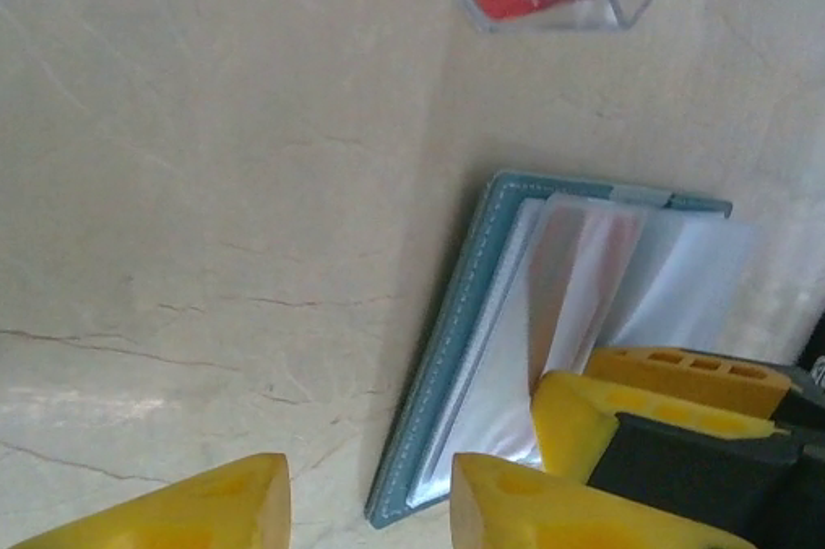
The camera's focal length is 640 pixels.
the card holder seen at column 447, row 366 distance (gripper tips)	0.072 m.
